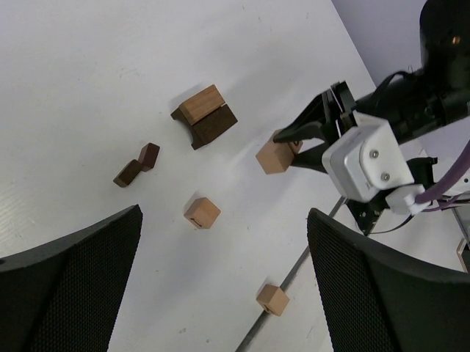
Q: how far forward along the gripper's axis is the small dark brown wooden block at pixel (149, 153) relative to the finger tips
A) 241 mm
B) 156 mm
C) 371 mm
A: B) 156 mm
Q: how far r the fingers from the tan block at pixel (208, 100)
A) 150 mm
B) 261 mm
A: B) 261 mm
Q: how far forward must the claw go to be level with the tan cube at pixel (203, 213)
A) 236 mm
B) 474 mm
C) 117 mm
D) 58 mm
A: C) 117 mm
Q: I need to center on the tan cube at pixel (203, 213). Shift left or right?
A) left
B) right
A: A) left
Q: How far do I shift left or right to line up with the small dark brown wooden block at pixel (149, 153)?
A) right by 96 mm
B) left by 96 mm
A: B) left by 96 mm
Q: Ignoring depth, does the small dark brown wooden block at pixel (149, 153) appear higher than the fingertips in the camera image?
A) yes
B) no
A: A) yes
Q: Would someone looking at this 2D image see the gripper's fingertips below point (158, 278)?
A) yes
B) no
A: B) no
